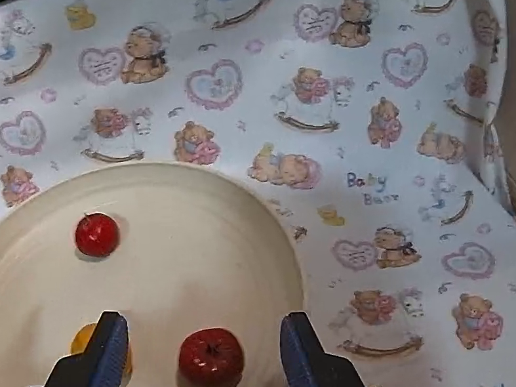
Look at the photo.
Compared with the round cream plate at (202, 256), is the small red fruit at (97, 235) on the right or the left in the picture?
Answer: left
From this view, does the small red fruit at (97, 235) appear narrower than 0.5 inches? True or false?
Answer: False.
